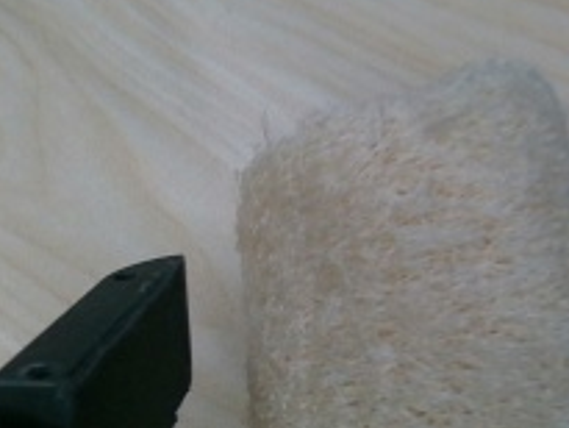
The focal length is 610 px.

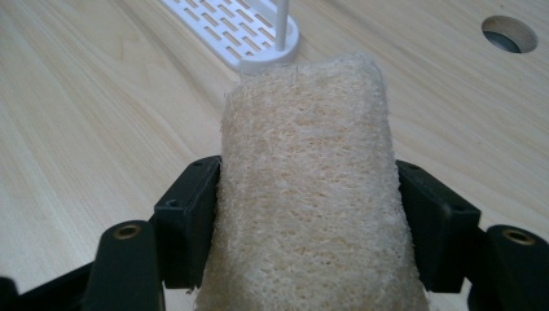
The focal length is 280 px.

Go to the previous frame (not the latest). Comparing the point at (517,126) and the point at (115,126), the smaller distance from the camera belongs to the point at (517,126).
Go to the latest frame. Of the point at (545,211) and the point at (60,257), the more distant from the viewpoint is the point at (545,211).
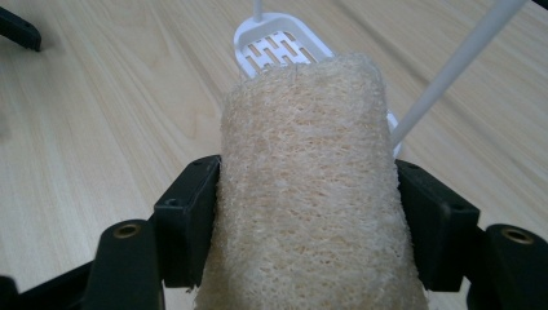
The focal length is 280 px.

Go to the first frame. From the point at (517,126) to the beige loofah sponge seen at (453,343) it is 3cm.
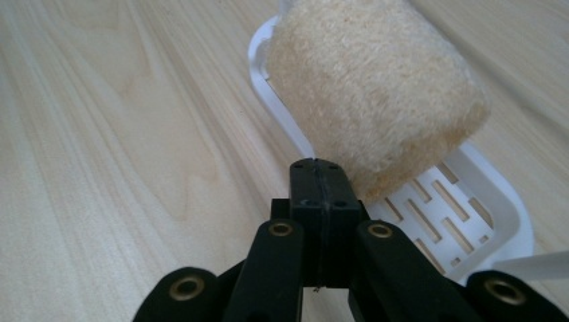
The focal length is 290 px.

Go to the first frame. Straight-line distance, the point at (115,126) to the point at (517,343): 12cm.
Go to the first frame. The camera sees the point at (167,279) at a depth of 9cm.
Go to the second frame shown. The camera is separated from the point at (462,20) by 27cm.
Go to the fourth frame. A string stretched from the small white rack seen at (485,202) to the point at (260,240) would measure 12cm.
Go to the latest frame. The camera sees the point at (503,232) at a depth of 13cm.
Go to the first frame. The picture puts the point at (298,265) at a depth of 8cm.
